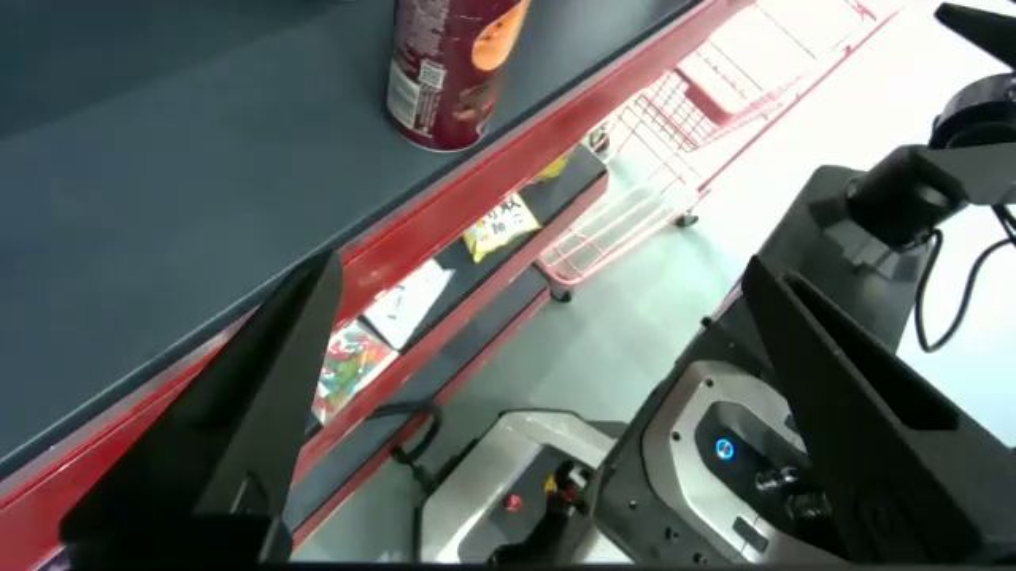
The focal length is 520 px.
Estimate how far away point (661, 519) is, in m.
0.369
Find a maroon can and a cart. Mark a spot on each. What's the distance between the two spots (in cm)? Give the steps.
Maroon can: at (453, 72), depth: about 26.4 cm
Cart: at (667, 175), depth: about 157.5 cm
Offset across the image: about 57.4 cm
Depth offset = 157.5 - 26.4 = 131.1 cm
Distance = sqrt(offset across the image^2 + depth offset^2) = sqrt(57.4^2 + 131.1^2) = 143.1 cm
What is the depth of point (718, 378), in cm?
42.0
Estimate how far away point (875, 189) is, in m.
0.496
